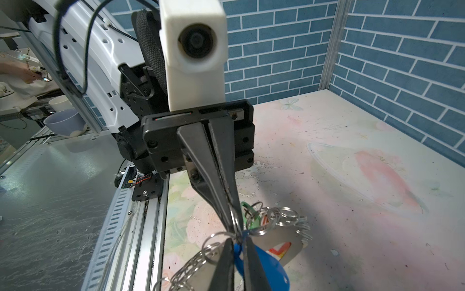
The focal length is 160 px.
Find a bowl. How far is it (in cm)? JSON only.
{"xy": [65, 122], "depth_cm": 61.4}
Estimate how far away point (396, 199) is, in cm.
34.9
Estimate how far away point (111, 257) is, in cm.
31.7
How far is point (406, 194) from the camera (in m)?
0.357
